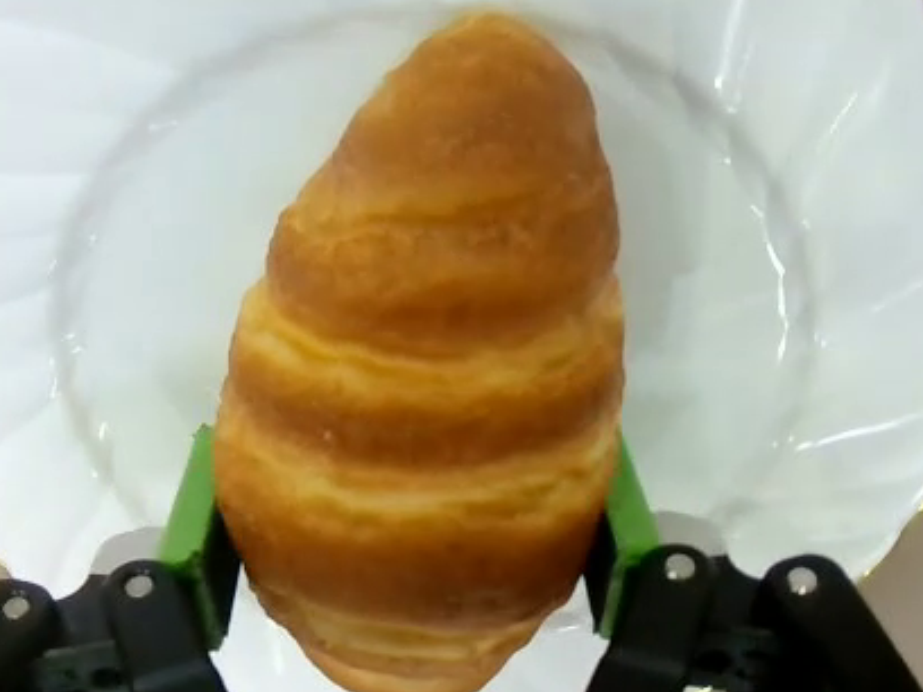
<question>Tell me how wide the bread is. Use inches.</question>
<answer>2.2</answer>
